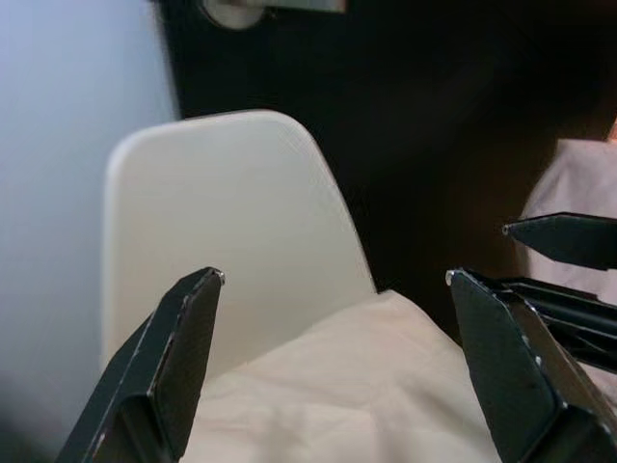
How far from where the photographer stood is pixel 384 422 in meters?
0.33

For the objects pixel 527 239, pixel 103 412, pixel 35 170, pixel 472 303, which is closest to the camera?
pixel 103 412

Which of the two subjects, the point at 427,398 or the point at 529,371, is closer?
the point at 529,371

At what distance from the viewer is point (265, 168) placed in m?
0.43

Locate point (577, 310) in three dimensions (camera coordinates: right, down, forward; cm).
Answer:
(8.0, 2.3, 11.6)

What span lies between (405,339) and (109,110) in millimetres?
400

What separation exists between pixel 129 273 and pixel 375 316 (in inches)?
10.48

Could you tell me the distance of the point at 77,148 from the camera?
1.393ft

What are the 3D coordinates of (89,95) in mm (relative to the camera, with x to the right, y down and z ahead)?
(-232, -144, 404)

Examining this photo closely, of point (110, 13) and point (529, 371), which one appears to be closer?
point (529, 371)

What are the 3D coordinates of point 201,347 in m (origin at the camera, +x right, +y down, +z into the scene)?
(-0.025, 0.026, 0.088)

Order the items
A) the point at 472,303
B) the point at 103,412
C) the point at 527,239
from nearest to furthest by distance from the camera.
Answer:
the point at 103,412 → the point at 472,303 → the point at 527,239

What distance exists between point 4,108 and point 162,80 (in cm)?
15.9

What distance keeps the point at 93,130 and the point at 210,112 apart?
0.436 feet

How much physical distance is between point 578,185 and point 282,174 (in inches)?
15.88

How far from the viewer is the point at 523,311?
79 millimetres

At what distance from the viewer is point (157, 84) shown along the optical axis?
0.42m

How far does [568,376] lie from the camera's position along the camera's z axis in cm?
6.5

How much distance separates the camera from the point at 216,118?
0.41m

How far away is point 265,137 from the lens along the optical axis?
0.43 metres

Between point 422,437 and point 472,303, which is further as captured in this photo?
point 422,437

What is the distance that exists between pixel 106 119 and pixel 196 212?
0.14 m

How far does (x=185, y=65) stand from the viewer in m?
0.38
